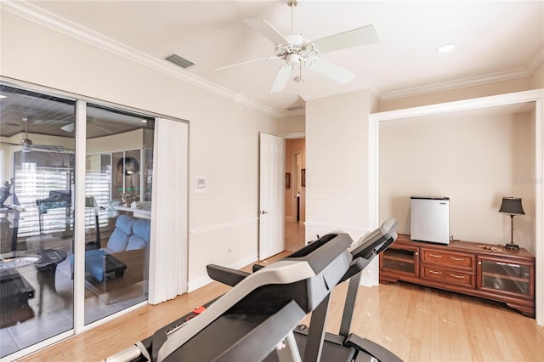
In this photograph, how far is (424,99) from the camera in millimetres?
3678

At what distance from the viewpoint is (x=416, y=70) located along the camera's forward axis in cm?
311

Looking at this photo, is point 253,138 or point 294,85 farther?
point 253,138

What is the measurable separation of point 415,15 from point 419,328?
293 centimetres

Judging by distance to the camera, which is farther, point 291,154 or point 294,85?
point 291,154

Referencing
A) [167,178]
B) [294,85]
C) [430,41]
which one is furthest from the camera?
[294,85]

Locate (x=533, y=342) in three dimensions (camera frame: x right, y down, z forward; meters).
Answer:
(2.39, 1.47, 2.29)

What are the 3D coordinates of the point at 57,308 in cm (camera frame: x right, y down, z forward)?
(-202, 120, 235)

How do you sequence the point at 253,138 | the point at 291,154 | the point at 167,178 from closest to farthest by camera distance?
the point at 167,178
the point at 253,138
the point at 291,154

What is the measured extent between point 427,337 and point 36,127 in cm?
406

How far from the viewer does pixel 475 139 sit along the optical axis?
3381 millimetres

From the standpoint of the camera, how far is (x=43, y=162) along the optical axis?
223cm

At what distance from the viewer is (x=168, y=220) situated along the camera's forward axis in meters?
3.03

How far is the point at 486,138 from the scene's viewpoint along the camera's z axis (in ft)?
10.9

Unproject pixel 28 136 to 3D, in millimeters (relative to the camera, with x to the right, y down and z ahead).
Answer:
(-2099, -385, 2152)

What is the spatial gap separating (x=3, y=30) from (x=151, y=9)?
3.56 ft

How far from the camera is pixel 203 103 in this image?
3.48m

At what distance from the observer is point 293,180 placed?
341 inches

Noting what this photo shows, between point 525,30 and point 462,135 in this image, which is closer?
point 525,30

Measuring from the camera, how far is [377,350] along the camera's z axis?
177cm

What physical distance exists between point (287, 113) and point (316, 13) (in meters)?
2.93

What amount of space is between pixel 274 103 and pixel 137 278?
11.1 ft

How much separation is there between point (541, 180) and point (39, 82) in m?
4.79
